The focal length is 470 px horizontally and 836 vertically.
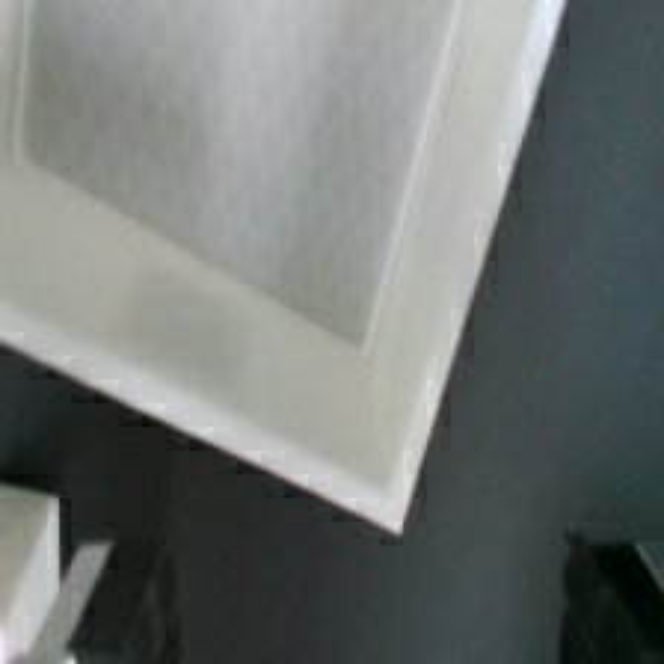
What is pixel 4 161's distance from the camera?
11.6cm

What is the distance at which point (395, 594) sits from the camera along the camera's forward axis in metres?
0.165

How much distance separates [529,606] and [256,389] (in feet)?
0.393

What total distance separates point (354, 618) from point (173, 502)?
0.066m

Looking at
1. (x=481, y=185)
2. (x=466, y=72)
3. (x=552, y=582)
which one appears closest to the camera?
(x=481, y=185)

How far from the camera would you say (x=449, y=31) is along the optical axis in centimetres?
11.9

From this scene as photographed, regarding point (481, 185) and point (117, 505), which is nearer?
point (481, 185)

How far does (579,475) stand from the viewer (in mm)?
158

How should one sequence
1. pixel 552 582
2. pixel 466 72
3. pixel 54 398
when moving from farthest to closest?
pixel 552 582, pixel 54 398, pixel 466 72

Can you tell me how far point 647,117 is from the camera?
0.428 feet

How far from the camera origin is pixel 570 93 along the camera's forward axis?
0.127 meters

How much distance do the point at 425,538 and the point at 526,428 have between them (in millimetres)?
39

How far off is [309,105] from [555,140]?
0.068 meters

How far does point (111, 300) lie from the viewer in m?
0.103

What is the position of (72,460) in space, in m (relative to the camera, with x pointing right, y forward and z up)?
(-0.080, 0.142, -0.023)

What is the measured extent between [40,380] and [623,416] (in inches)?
7.11

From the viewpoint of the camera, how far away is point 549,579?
0.552ft

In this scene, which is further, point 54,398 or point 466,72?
point 54,398

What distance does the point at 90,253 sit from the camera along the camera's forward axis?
0.110m

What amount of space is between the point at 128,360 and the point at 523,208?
10.6 cm

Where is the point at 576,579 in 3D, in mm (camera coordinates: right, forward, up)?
(41, 81, -24)

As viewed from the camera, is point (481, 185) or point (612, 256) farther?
point (612, 256)

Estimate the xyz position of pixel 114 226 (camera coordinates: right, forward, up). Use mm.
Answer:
(-57, 120, 14)
